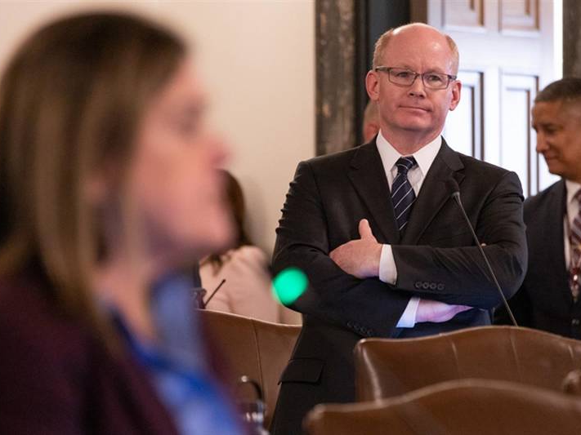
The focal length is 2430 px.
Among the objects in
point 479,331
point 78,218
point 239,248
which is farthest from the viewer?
point 239,248

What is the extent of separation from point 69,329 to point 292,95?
1040 cm

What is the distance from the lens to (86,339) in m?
2.10

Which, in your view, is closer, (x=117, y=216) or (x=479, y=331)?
(x=117, y=216)

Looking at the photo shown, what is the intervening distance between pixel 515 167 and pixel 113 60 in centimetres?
987

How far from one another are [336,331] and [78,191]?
190 inches

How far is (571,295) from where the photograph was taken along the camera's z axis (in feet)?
29.2

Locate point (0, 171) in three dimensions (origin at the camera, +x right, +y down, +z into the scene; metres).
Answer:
(-0.25, -0.04, 2.13)

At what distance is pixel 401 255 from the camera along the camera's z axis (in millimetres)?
6753

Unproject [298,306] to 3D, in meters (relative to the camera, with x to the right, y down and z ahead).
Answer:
(0.02, 0.25, 6.90)

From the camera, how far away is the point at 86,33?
216cm

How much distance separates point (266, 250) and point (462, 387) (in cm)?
903

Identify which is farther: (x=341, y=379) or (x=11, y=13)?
(x=11, y=13)

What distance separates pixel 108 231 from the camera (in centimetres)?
215

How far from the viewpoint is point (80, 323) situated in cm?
211

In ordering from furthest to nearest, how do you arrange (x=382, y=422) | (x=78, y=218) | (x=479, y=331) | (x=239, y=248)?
(x=239, y=248)
(x=479, y=331)
(x=382, y=422)
(x=78, y=218)

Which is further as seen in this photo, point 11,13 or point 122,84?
point 11,13

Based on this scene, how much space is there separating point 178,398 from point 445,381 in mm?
3548

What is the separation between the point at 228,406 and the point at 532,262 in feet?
22.5

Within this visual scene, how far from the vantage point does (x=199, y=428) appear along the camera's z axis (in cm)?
227

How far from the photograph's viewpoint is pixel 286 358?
741 centimetres

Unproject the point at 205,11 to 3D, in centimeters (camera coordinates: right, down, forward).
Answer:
(-44, -107, 1255)

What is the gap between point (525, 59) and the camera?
1196 centimetres
